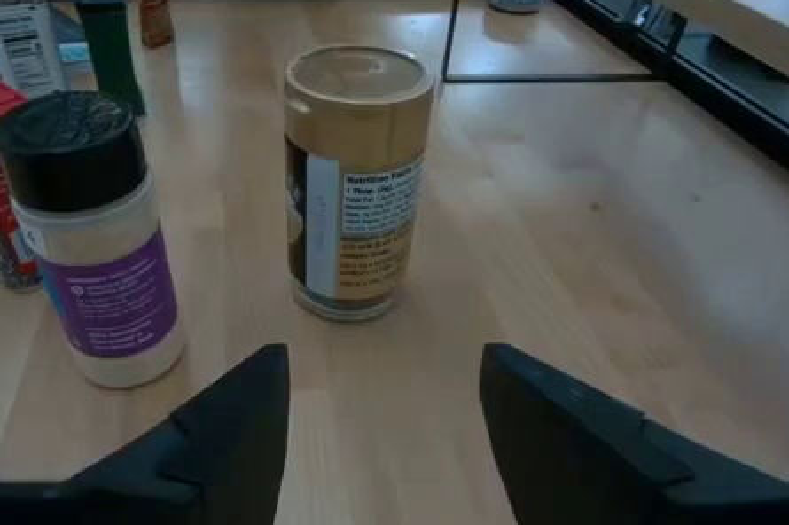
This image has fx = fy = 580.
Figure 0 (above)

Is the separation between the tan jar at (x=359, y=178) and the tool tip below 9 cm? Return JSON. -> {"result": false}
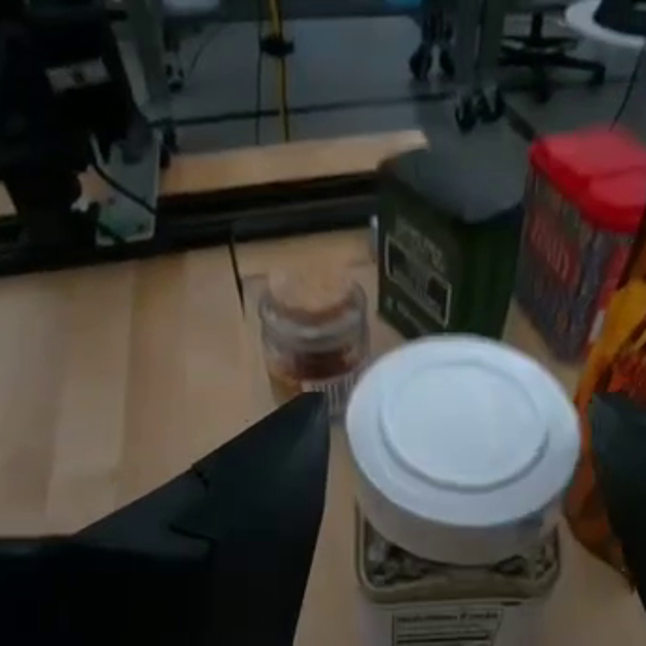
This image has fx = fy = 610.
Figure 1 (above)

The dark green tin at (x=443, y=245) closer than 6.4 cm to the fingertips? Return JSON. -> {"result": false}
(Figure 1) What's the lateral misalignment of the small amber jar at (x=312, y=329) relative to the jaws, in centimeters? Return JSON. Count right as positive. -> {"right_cm": -4.3}
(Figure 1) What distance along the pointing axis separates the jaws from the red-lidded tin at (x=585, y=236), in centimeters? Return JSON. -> {"result_cm": 13.0}
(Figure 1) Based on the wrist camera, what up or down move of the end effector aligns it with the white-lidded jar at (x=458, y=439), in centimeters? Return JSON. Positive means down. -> {"down_cm": 0.7}
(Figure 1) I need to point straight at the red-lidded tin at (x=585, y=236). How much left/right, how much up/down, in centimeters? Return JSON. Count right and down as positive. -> {"right_cm": 5.8, "down_cm": -0.2}
